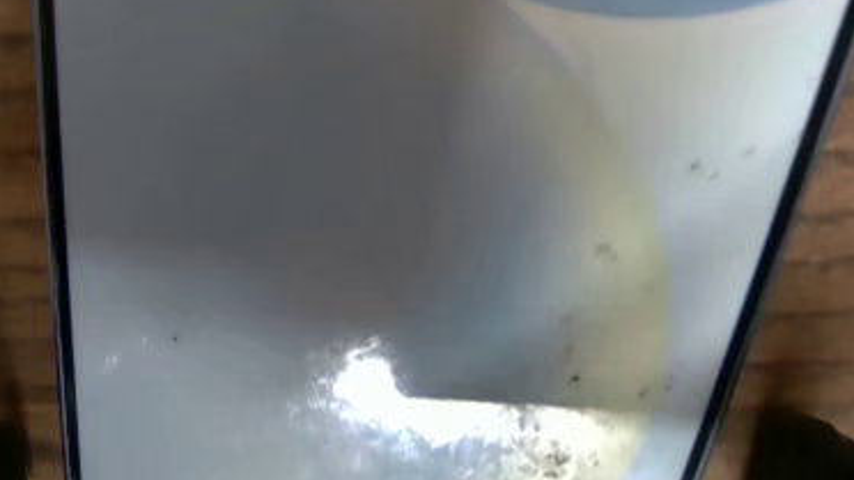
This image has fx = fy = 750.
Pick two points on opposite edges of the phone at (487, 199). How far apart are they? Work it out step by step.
Actual size: about 8.4 cm
Edges: (49, 199), (795, 199)
Apparent size = 795 - 49 = 746 px
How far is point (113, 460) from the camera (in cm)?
9.8
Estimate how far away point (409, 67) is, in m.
0.076
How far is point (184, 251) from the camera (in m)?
0.085
